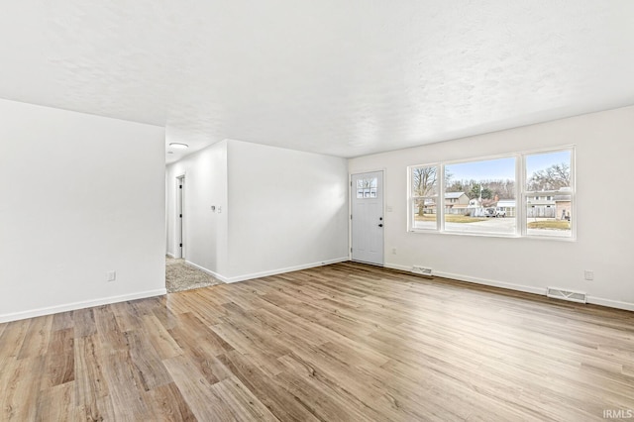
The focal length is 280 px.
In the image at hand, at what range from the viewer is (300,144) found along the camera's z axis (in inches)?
212

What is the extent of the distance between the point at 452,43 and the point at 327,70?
3.37 feet

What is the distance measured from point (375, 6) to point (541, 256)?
4231mm

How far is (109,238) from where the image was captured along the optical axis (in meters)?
3.83

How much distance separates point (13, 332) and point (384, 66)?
4547 mm

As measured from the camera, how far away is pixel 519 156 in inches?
172

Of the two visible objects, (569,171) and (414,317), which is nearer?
(414,317)

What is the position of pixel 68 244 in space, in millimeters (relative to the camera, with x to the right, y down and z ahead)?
(-3129, 418, 3559)

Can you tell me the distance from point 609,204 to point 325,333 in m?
3.97

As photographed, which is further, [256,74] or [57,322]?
[57,322]

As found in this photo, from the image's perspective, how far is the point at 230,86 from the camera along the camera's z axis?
290 cm

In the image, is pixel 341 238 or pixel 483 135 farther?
pixel 341 238

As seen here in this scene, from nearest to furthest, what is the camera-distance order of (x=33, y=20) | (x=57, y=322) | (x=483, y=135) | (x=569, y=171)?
(x=33, y=20) → (x=57, y=322) → (x=569, y=171) → (x=483, y=135)

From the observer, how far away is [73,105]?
3371 mm

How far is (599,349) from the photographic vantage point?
2.53 meters

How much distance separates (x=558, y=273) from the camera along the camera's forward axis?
3.99 m

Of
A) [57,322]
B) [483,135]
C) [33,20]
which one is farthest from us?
[483,135]

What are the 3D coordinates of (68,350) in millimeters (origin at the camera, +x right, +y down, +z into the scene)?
(-2265, 1270, 2576)

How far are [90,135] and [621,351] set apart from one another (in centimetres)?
621

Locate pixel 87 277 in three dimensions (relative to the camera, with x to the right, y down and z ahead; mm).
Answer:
(-2982, 869, 3670)

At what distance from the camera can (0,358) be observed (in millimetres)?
2436

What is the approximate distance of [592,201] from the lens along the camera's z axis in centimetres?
373

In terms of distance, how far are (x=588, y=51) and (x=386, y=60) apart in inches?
62.0
